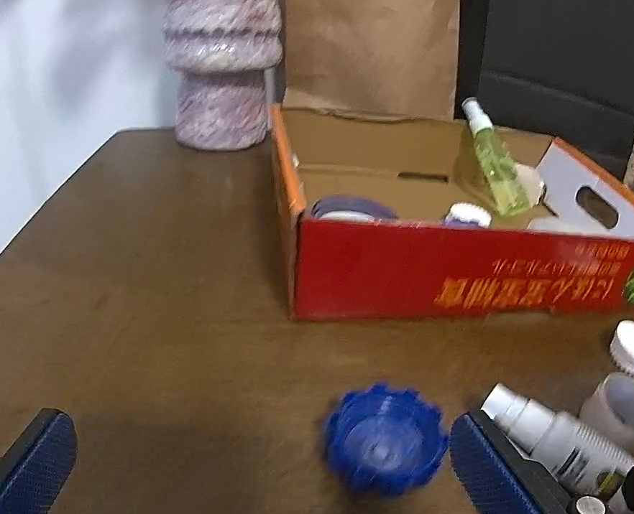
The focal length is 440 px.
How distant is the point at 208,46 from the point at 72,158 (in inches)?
12.41

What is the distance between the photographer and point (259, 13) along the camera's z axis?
1.295 ft

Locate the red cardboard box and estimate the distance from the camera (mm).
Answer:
(466, 275), 250 mm

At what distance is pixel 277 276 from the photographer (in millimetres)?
293

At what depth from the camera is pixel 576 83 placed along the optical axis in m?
0.43

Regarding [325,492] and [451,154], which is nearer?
[325,492]

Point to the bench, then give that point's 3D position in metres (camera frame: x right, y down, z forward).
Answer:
[136,329], at (-0.103, 0.041, 0.236)

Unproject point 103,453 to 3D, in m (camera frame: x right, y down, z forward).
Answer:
(-0.094, 0.088, 0.168)

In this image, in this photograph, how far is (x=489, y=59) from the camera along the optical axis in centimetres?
42.3

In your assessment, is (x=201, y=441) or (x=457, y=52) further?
(x=457, y=52)

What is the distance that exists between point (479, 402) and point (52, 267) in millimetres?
290

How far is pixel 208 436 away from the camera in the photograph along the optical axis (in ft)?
0.61

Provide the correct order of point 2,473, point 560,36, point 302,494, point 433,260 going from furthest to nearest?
point 560,36 → point 433,260 → point 302,494 → point 2,473

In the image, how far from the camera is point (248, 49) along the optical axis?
40.8cm

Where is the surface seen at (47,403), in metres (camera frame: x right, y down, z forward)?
(-0.134, 0.073, 0.183)

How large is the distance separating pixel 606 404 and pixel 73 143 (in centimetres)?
67.2

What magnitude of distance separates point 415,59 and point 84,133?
0.45 m

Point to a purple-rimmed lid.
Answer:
(348, 207)

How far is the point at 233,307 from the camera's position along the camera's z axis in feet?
0.86

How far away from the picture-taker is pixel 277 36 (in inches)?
17.22
